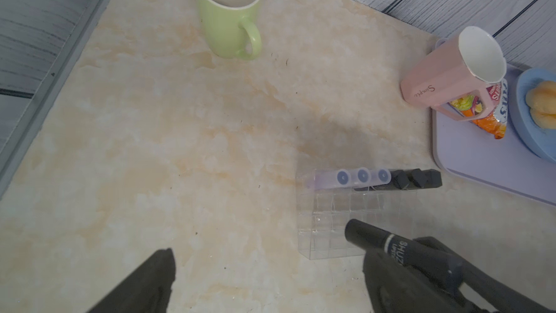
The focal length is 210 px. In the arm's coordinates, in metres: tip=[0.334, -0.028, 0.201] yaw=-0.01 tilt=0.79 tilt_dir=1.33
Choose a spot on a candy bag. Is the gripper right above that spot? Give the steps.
Candy bag: at (469, 106)
Going straight down, the gripper lands at: (229, 222)
Error right in the picture ≈ 0.390 m
Error up in the picture ≈ 0.170 m
Picture right, in the arm's axes = (cos(yaw), sin(yaw)) = (cos(-0.01), sin(-0.01)) = (1.000, -0.010)
Picture up, in the arm's axes = (-sin(yaw), cos(yaw)) = (0.010, 1.000)
Move = error right · picture right + error up · picture up = 0.390 · (1.000, -0.010) + 0.170 · (0.010, 1.000) = (0.392, 0.166) m
Target = tip + move = (0.334, -0.028) + (0.392, 0.166) = (0.726, 0.138) m
Length of the move = √(0.392² + 0.166²) = 0.426 m
Lined up (within 0.02 m)? 0.426 ≥ 0.02, so no
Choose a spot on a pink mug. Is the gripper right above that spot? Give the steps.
Pink mug: at (465, 65)
Going straight down, the gripper lands at: (229, 222)
Error right in the picture ≈ 0.286 m
Error up in the picture ≈ 0.182 m
Picture right, in the arm's axes = (cos(yaw), sin(yaw)) = (cos(-0.01), sin(-0.01)) = (1.000, -0.010)
Picture up, in the arm's axes = (-sin(yaw), cos(yaw)) = (0.010, 1.000)
Move = error right · picture right + error up · picture up = 0.286 · (1.000, -0.010) + 0.182 · (0.010, 1.000) = (0.288, 0.179) m
Target = tip + move = (0.334, -0.028) + (0.288, 0.179) = (0.622, 0.151) m
Length of the move = √(0.288² + 0.179²) = 0.339 m
Lined up (within 0.02 m)? 0.339 ≥ 0.02, so no
